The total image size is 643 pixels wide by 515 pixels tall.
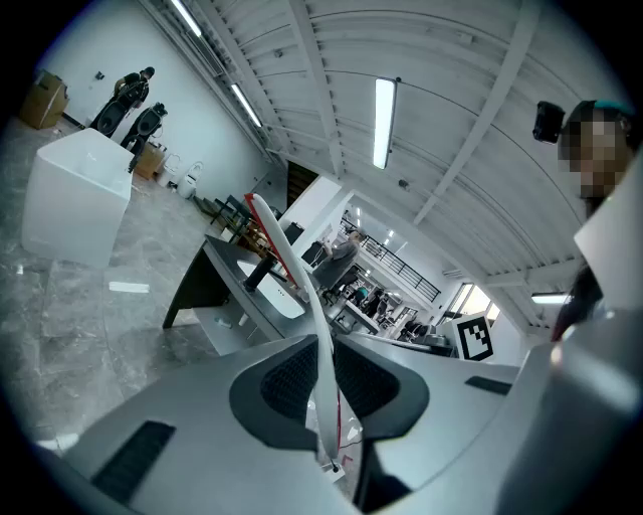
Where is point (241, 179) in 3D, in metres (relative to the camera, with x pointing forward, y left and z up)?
(4.549, 2.835, 2.769)

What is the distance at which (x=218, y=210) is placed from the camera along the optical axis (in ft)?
13.00

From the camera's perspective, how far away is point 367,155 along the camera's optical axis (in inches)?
89.40

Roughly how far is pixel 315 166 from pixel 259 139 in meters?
2.37

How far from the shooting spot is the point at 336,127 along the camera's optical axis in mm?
2072

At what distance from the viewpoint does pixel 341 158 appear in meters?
2.76

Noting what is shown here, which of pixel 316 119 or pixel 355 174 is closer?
pixel 316 119

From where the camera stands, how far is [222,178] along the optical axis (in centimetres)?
397.4

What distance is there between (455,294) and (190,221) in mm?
9982

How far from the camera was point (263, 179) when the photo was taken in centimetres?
538.1

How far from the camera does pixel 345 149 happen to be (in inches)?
95.69

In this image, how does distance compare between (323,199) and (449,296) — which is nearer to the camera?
(323,199)

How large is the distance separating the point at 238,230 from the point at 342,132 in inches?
107.09

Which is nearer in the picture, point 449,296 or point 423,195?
point 423,195

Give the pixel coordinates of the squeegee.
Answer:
(289, 264)

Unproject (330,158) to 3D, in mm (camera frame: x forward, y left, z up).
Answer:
(3070, -148, 2285)

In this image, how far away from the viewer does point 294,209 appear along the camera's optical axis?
11.693 ft

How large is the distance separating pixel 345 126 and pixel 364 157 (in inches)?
24.77
